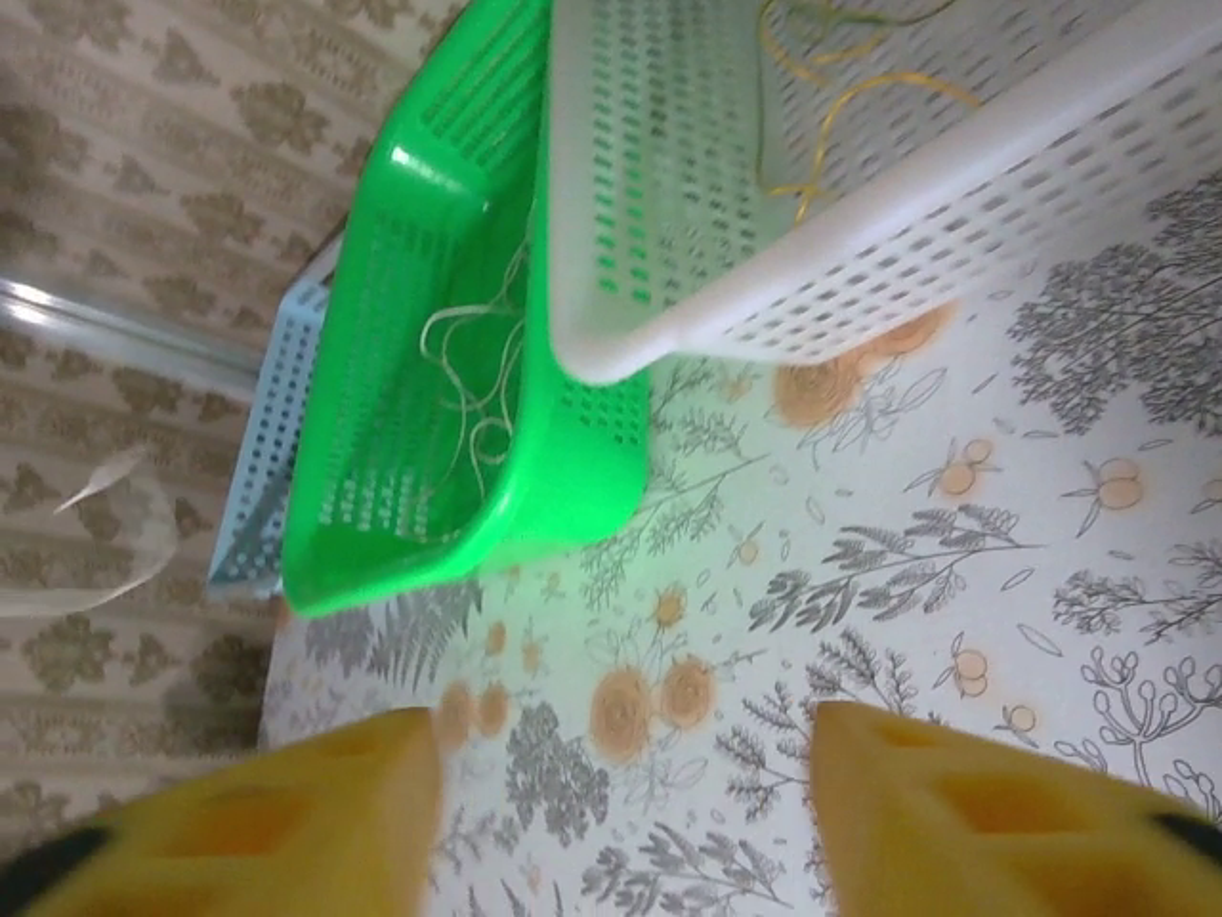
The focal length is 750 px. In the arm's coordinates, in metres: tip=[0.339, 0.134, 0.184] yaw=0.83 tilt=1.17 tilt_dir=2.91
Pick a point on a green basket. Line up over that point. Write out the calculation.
Green basket: at (571, 478)
Spot straight below the gripper: (1123, 793)
Error right in the image ≈ -0.151 m
Error up in the image ≈ 0.131 m
Image right, in the arm's axes = (cos(yaw), sin(yaw)) = (cos(0.83), sin(0.83)) = (0.675, 0.738)
Image up, in the arm's axes = (-sin(yaw), cos(yaw)) = (-0.738, 0.675)
Move = error right × image right + error up × image up = -0.151 × (0.675, 0.738) + 0.131 × (-0.738, 0.675) = (-0.199, -0.023) m
New position = tip + move = (0.339, 0.134) + (-0.199, -0.023) = (0.140, 0.111) m
Length of the move = √((-0.199)² + (-0.023)²) = 0.200 m
Lined up before moving (within 0.02 m)? 0.200 ≥ 0.02, so no
